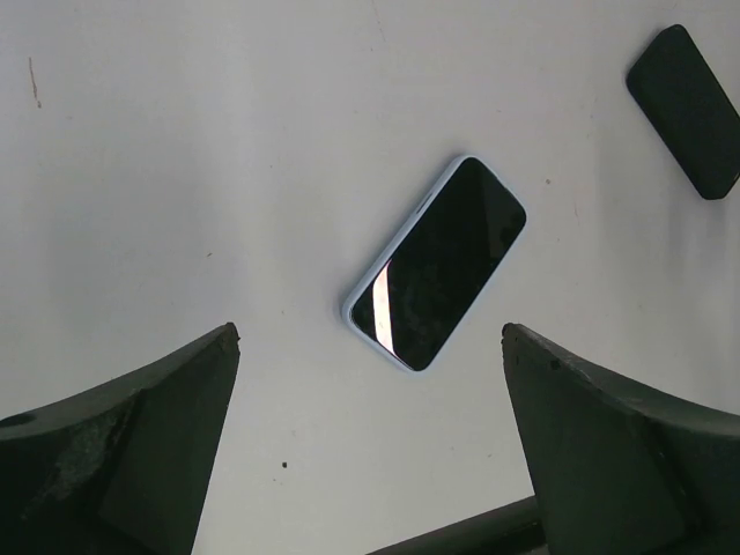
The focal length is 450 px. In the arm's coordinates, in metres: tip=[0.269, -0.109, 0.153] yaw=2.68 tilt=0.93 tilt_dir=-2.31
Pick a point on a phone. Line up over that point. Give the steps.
Phone: pixel (417, 291)
Where the gripper would land: (293, 310)
Offset right in the picture ≈ 0.082 m
Offset up in the picture ≈ 0.010 m
Picture right, in the arm's axes = (cos(yaw), sin(yaw)) = (cos(2.68), sin(2.68)) = (-0.895, 0.445)
Picture up, in the arm's axes = (-sin(yaw), cos(yaw)) = (-0.445, -0.895)
Move = offset right · picture right + offset up · picture up = 0.082 · (-0.895, 0.445) + 0.010 · (-0.445, -0.895) = (-0.078, 0.028) m
Goal = tip + move = (0.269, -0.109) + (-0.078, 0.028) = (0.191, -0.081) m
Distance to move = √((-0.078)² + 0.028²) = 0.083 m
Lined up before moving (within 0.02 m)? 0.083 ≥ 0.02, so no
